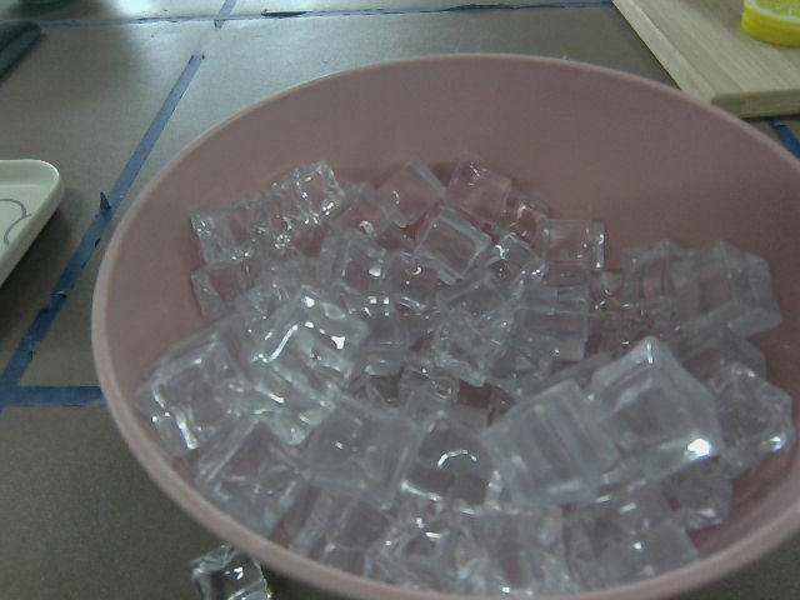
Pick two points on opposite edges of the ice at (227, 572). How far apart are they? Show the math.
True span ≈ 2.3 cm
Endpoints: (191, 572), (261, 572)
Apparent span = 261 - 191 = 70 px
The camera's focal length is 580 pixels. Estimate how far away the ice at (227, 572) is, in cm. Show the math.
Distance from the camera = focal length × true span / apparent span = 580 × 2.3 / 70 = 19.1 cm
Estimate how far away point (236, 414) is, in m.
0.142
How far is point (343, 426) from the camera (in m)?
0.148
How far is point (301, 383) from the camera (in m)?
0.154
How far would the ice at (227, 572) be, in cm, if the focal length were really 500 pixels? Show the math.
Distance from the camera = focal length × true span / apparent span = 500 × 2.3 / 70 = 16.4 cm
